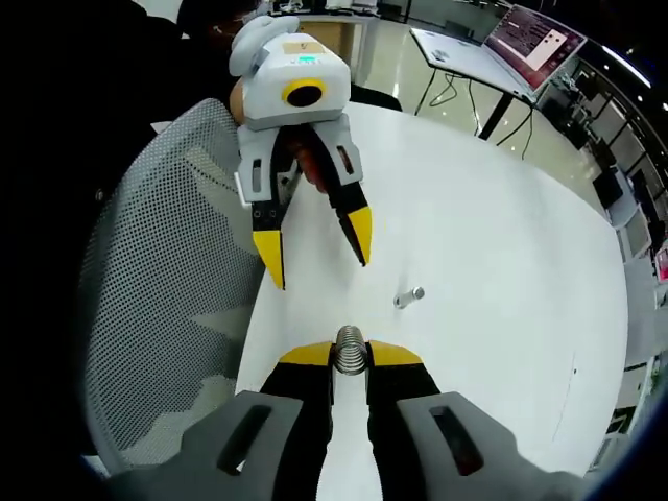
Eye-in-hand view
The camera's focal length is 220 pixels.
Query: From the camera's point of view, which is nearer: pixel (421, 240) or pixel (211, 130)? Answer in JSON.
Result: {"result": "pixel (211, 130)"}
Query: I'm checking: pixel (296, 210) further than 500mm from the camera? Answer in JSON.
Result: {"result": false}
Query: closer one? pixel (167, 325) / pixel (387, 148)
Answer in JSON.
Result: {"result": "pixel (167, 325)"}
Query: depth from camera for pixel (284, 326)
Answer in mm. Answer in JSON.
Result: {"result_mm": 228}
